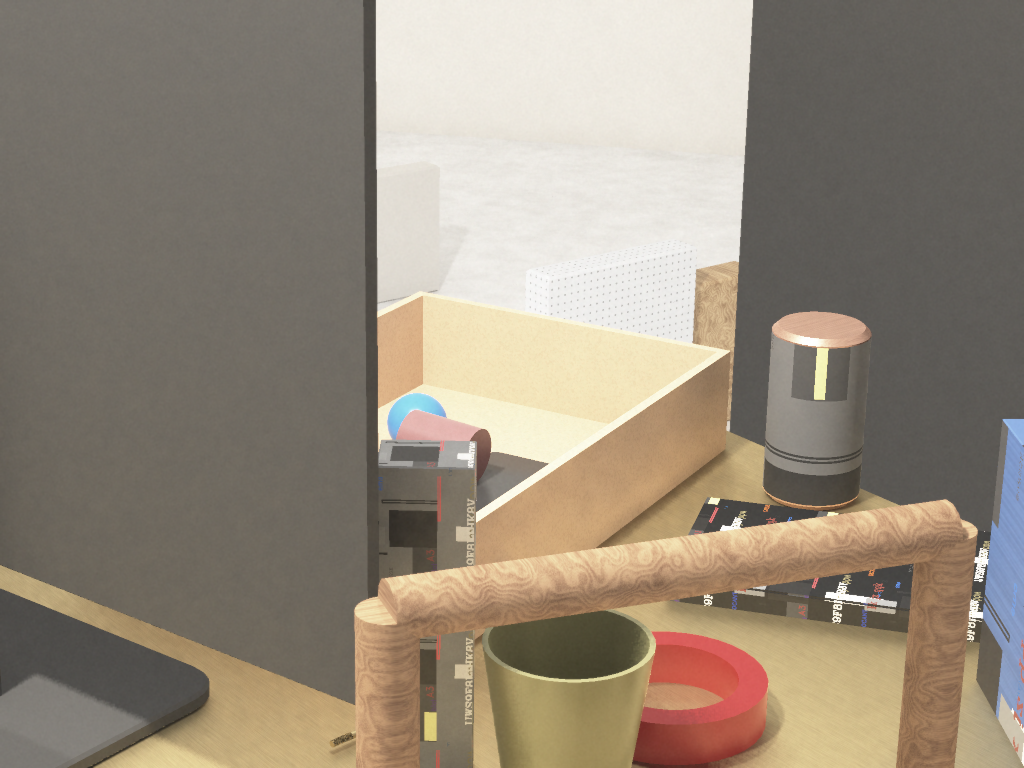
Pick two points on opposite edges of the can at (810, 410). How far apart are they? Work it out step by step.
Physical span ≈ 6.6 cm
Edges: (767, 407), (865, 414)
Span in the image = sqrt((865 - 767)^2 + (414 - 407)^2) = 98 px
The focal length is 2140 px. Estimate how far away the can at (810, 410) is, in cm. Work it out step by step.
Distance = focal length * physical span / span in the image = 2140 * 6.6 / 98 = 144.1 cm
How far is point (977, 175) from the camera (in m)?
1.808
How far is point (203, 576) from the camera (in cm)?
103.9
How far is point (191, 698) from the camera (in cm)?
116.6
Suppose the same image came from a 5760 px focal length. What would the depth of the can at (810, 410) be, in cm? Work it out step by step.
Distance = focal length * physical span / span in the image = 5760 * 6.6 / 98 = 387.9 cm
